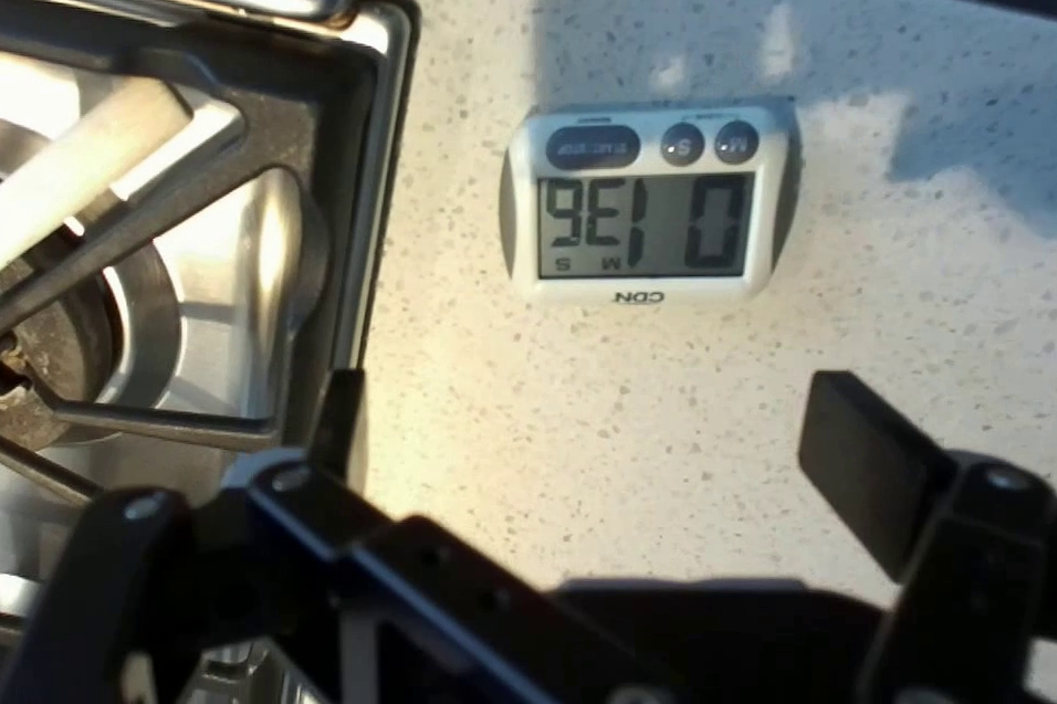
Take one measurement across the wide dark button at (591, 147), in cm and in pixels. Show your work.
True span ≈ 2.7 cm
Opposite edges: (545, 149), (640, 145)
Span in the image = √((640 - 545)² + (149 - 145)²) = 95 px
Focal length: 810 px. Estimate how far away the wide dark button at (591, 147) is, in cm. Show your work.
Depth = focal length × true span / span in the image = 810 × 2.7 / 95 = 23.0 cm
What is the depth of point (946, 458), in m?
0.127
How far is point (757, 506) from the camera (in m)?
0.306
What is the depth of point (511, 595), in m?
0.085
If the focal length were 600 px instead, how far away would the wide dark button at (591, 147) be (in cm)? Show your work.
Depth = focal length × true span / span in the image = 600 × 2.7 / 95 = 17.1 cm
